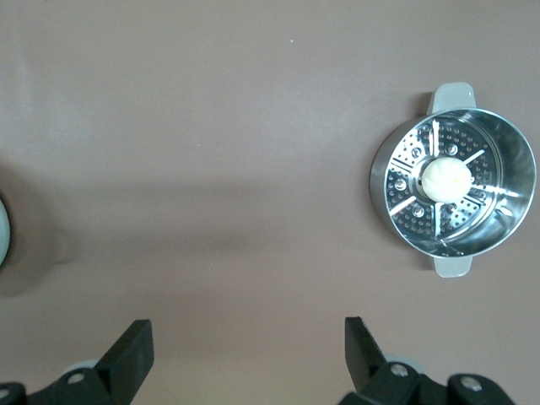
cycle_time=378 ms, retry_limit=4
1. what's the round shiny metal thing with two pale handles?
It looks like a steel steamer pot with a perforated bottom.
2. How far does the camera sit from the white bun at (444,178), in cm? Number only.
54.3
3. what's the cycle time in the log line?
The cycle time is 378 ms.
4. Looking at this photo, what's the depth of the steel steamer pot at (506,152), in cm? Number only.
54.6
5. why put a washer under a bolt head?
It spreads the clamping load and protects the surface underneath.
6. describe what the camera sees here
A metal steamer pot with a round white item inside sits on a plain beige-grey surface, with two black gripper fingers at the bottom and part of a pale object at the left edge.
